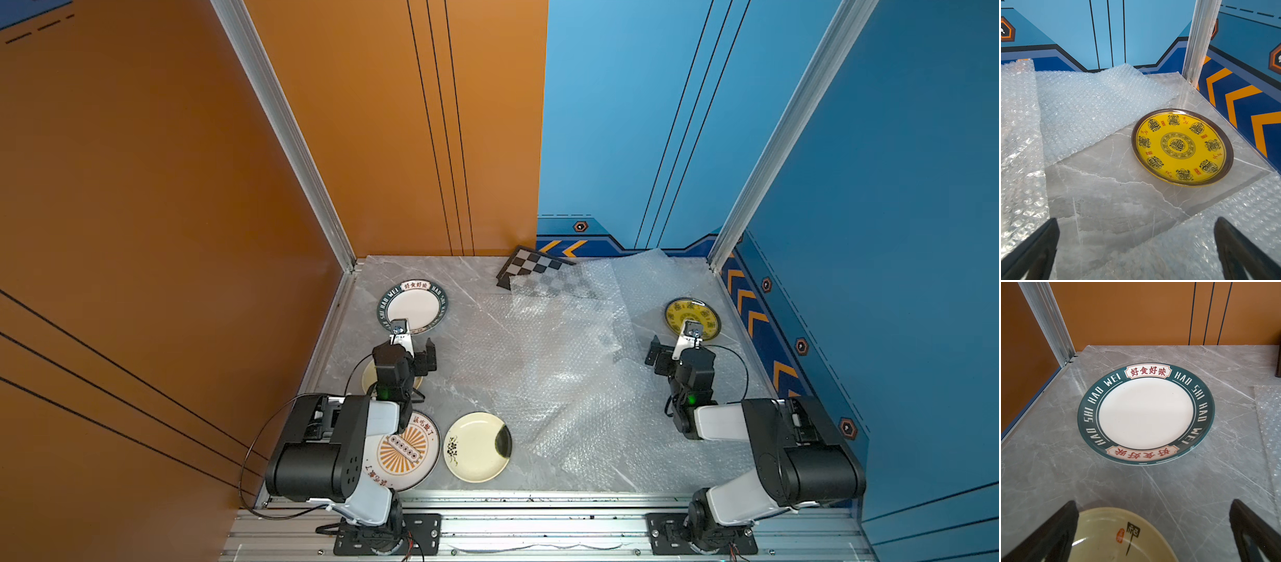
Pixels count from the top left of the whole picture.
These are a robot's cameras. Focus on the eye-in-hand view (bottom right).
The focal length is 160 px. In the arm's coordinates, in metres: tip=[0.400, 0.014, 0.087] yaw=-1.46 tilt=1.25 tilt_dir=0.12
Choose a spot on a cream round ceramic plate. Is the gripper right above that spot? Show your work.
Cream round ceramic plate: at (1110, 534)
Going straight down, the gripper lands at: (1157, 530)
Error right in the picture ≈ -0.043 m
Error up in the picture ≈ 0.001 m
Picture right, in the arm's axes = (cos(yaw), sin(yaw)) = (cos(-1.46), sin(-1.46)) = (0.111, -0.994)
Picture up, in the arm's axes = (-sin(yaw), cos(yaw)) = (0.994, 0.111)
Move = error right * picture right + error up * picture up = -0.043 * (0.111, -0.994) + 0.001 * (0.994, 0.111) = (-0.004, 0.043) m
Target = tip + move = (0.400, 0.014) + (-0.004, 0.043) = (0.396, 0.057) m
Distance to move = sqrt((-0.004)^2 + 0.043^2) = 0.043 m
Lined up (within 0.02 m)? 0.043 >= 0.02, so no
